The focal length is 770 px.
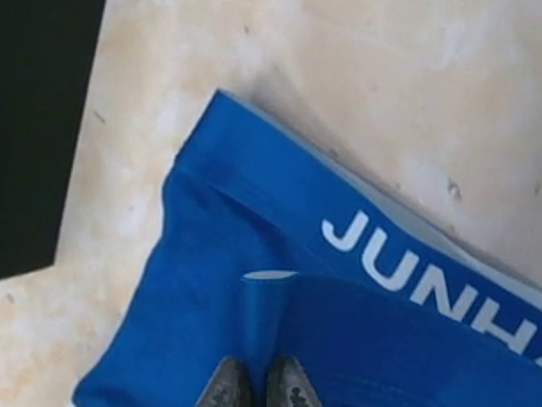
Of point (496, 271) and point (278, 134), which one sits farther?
point (278, 134)

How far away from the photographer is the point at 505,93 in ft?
0.74

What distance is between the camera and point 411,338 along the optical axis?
192mm

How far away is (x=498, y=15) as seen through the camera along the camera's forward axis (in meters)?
0.22

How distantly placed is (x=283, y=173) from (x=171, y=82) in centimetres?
6.5

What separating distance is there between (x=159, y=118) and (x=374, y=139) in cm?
9.5

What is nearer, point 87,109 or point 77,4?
point 77,4

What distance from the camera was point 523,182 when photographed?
0.738ft

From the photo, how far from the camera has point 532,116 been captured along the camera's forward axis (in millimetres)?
221

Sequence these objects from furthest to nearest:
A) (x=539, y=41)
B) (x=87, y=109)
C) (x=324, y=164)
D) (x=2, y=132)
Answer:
(x=87, y=109)
(x=2, y=132)
(x=324, y=164)
(x=539, y=41)

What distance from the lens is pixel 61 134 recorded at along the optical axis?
0.33 meters

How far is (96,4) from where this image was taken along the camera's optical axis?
30.9cm

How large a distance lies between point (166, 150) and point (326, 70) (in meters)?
0.08

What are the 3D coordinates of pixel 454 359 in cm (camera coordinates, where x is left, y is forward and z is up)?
(-4.9, 20.2, -4.2)

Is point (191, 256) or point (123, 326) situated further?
point (123, 326)

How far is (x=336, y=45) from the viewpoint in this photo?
0.26 m

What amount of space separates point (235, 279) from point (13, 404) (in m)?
0.18

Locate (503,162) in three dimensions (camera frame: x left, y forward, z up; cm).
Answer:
(-6.9, 22.7, 1.2)

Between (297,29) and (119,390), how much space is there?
16.4 centimetres

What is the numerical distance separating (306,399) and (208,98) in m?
0.19

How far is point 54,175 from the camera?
0.33 m

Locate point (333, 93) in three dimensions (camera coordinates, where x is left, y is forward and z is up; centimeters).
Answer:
(-2.1, 25.8, 3.6)

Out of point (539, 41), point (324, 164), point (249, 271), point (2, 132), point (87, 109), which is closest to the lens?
point (539, 41)
